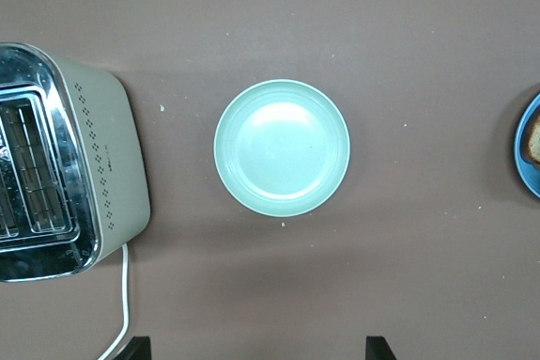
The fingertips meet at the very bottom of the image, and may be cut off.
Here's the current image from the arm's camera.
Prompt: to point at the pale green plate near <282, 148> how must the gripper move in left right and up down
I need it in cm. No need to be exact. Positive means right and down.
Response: (1, -11)

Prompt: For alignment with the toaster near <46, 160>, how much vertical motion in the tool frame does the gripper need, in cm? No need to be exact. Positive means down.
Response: -9

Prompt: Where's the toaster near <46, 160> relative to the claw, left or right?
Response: left

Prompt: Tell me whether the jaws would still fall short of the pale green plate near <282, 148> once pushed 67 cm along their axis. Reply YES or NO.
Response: NO

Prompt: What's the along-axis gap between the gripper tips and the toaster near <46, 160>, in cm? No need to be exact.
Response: 22

